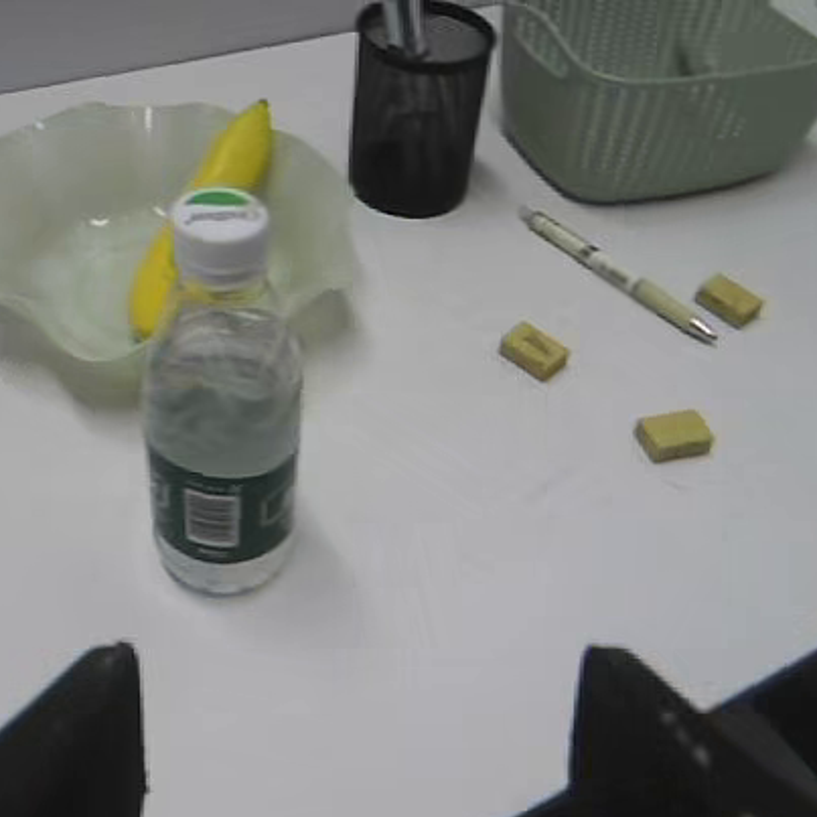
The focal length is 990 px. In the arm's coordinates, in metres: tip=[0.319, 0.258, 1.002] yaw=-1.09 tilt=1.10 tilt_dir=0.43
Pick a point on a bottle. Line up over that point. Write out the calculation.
Bottle: at (217, 424)
Spot straight below the gripper: below the image
Gap right in the image ~ -0.030 m
Gap up in the image ~ 0.183 m
Image right, in the arm's axes = (cos(yaw), sin(yaw)) = (cos(-1.09), sin(-1.09)) = (0.462, -0.887)
Image up, in the arm's axes = (-sin(yaw), cos(yaw)) = (0.887, 0.462)
Move = gap right * image right + gap up * image up = -0.030 * (0.462, -0.887) + 0.183 * (0.887, 0.462) = (0.148, 0.111) m
Target = tip + move = (0.319, 0.258) + (0.148, 0.111) = (0.467, 0.369) m
Distance to move = sqrt(0.148**2 + 0.111**2) = 0.185 m
Already lined up (within 0.02 m)? 0.185 >= 0.02, so no
